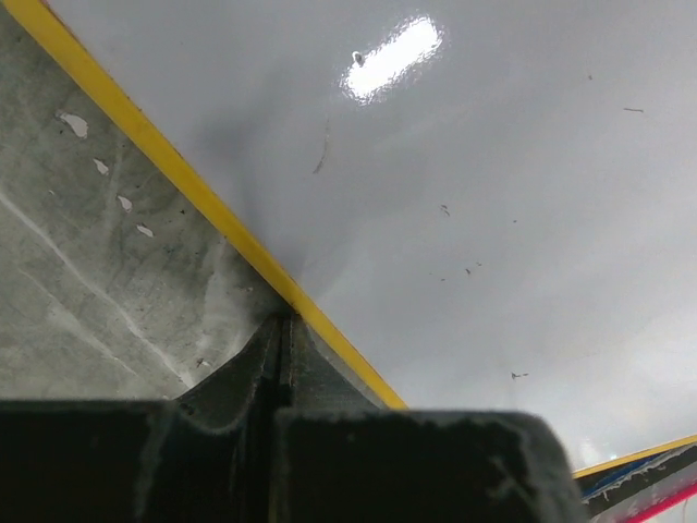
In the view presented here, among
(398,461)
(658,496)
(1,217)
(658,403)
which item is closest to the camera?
(398,461)

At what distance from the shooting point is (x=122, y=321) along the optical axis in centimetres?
12.9

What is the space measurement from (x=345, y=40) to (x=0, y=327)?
0.373 feet

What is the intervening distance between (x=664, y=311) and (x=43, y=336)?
22.0 cm

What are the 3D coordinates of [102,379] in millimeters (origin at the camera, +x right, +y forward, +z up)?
(-77, 140, -37)

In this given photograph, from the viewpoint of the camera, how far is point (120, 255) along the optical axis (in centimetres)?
11.6

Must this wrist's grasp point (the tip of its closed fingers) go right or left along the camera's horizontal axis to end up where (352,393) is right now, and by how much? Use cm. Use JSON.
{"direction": "right", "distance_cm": 2.0}

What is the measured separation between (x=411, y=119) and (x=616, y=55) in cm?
5.3

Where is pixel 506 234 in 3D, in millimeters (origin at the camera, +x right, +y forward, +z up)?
(48, 149, 8)

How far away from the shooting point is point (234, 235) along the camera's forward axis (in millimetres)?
123

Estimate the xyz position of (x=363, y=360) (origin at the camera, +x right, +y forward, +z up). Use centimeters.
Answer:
(0.5, 17.1, -3.5)

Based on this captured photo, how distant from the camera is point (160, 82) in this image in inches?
3.70

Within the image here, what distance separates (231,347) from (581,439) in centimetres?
19.5

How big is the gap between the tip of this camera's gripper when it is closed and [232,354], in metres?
0.022

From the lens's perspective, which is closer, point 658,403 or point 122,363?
point 122,363

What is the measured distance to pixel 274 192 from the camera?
0.118 meters

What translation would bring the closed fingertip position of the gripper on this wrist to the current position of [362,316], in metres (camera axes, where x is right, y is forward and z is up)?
(0.024, 0.008, 0.000)

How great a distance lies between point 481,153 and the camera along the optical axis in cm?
12.9

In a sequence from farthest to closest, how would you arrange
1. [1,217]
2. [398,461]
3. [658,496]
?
[658,496], [1,217], [398,461]

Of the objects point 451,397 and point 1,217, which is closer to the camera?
point 1,217

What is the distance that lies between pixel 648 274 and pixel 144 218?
171mm

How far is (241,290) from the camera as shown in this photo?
0.448 ft

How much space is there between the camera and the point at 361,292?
0.487ft

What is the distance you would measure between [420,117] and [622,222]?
3.34 inches

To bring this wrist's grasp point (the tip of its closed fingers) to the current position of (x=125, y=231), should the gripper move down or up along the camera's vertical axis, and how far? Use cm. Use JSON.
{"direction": "up", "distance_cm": 2.6}

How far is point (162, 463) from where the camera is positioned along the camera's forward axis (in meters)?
0.032

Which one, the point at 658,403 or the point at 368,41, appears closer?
the point at 368,41
